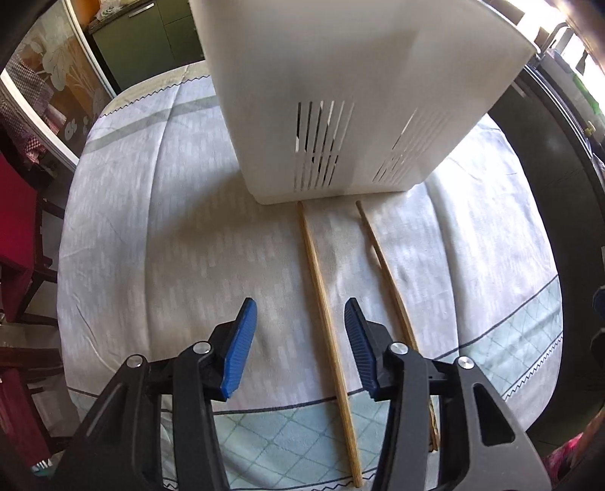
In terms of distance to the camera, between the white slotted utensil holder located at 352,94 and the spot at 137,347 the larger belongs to the spot at 137,347.
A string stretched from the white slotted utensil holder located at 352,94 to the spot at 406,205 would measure 12.2 cm.
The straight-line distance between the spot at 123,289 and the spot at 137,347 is 4.7 cm.
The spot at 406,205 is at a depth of 17.4 cm.
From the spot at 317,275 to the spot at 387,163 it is 8.4 cm.
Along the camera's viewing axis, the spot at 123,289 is 14.5 cm out.
